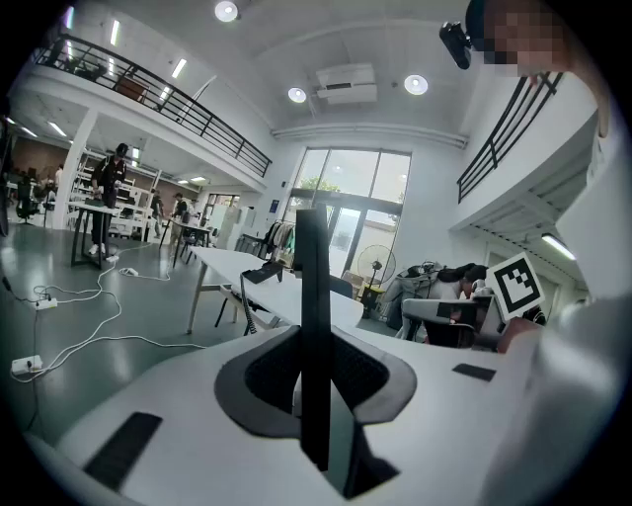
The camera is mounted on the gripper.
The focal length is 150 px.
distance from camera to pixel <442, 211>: 2.8 metres.
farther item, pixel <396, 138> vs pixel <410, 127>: Pixel <396, 138>.
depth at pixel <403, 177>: 3.5 metres.
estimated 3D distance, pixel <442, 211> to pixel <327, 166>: 3.6 metres.
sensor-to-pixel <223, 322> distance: 1.3 metres.
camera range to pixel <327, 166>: 4.5 metres.
